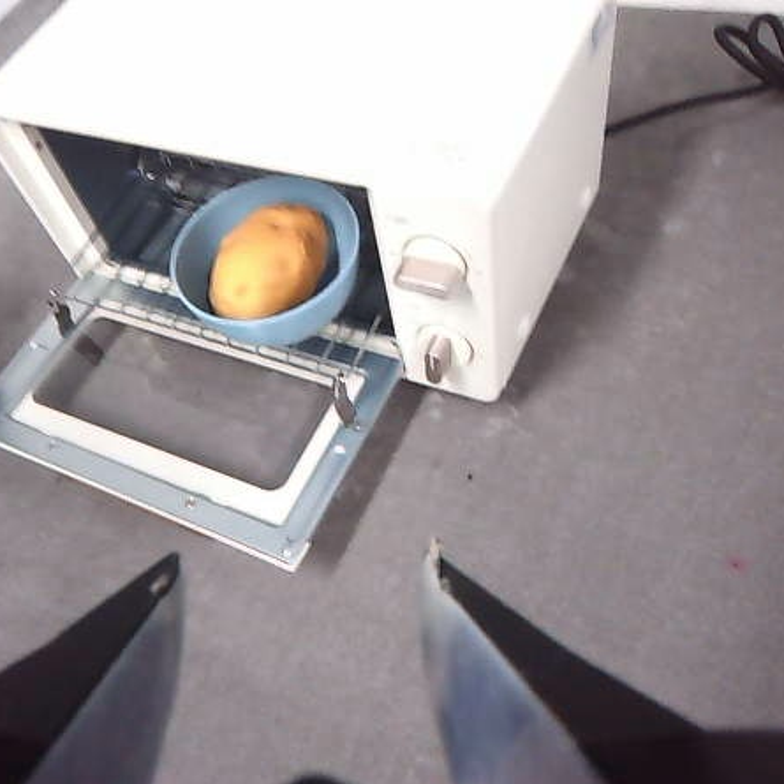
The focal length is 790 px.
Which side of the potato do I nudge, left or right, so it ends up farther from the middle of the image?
Right.
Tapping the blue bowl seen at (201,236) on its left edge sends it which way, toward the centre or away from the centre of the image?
Toward the centre.
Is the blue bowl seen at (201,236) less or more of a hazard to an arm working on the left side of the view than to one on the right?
More.
